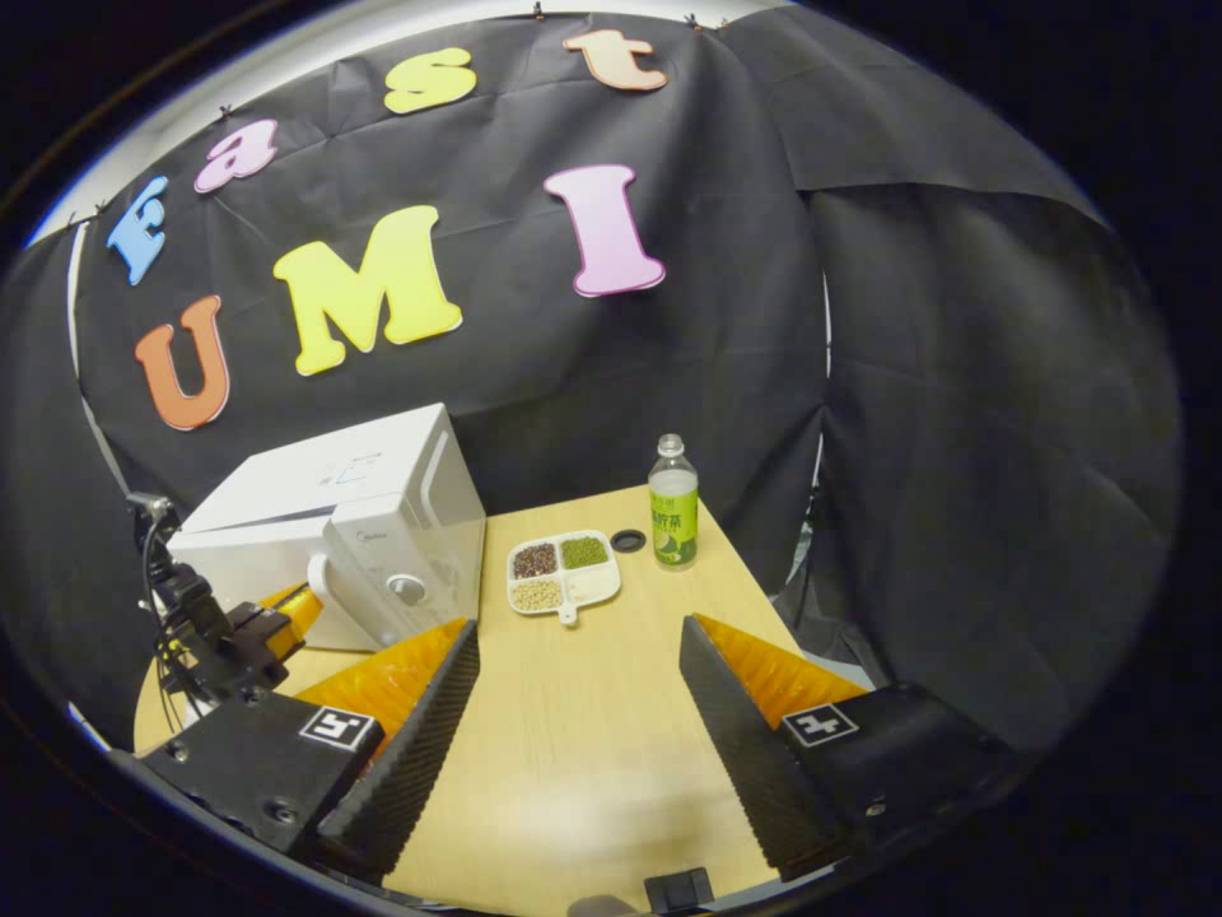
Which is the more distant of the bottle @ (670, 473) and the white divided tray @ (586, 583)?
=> the white divided tray
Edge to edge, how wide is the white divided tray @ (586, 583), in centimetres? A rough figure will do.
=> 16 centimetres
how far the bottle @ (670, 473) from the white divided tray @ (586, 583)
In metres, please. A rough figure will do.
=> 0.21 metres
